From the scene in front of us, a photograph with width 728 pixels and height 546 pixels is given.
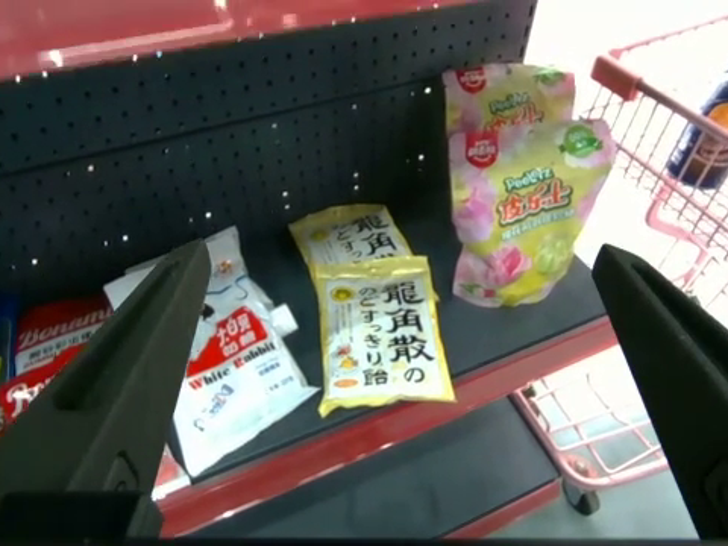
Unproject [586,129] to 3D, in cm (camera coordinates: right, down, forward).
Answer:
(21.9, -14.1, 49.0)

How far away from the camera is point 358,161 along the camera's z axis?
24.96 inches

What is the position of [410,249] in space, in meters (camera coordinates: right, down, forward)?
(0.057, -0.028, 0.616)

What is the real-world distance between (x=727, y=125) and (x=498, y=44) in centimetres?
26.4

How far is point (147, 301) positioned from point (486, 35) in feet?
1.95

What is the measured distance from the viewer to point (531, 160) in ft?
1.59

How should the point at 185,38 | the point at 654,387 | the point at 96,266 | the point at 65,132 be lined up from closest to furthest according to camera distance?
the point at 654,387, the point at 185,38, the point at 65,132, the point at 96,266

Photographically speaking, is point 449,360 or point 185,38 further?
point 449,360

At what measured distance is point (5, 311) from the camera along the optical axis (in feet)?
1.77

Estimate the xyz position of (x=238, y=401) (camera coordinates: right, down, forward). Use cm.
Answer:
(-11.6, 12.0, 46.1)

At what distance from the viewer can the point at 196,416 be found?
45.2cm

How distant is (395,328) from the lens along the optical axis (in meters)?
0.52

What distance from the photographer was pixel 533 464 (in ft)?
2.73

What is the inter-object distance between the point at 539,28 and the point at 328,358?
0.48m

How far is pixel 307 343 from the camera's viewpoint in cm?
52.7

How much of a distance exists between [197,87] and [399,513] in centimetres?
67.5

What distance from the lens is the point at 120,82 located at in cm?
46.5

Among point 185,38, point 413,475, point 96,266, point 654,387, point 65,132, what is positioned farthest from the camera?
point 413,475

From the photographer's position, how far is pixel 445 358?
20.59 inches

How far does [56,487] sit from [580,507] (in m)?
0.97

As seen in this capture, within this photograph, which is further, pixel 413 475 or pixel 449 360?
pixel 413 475

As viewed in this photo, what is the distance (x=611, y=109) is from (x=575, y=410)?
0.57 meters

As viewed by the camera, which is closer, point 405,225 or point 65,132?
point 65,132
